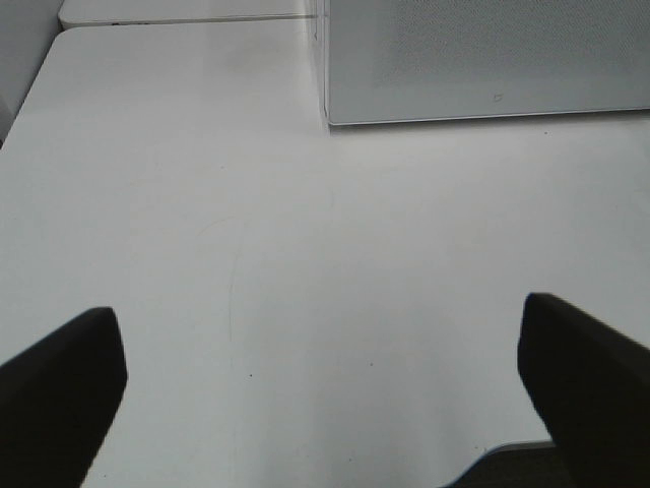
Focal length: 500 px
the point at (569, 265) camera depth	43.6 cm
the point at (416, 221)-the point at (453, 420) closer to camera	the point at (453, 420)
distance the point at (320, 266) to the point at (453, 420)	16.0 cm
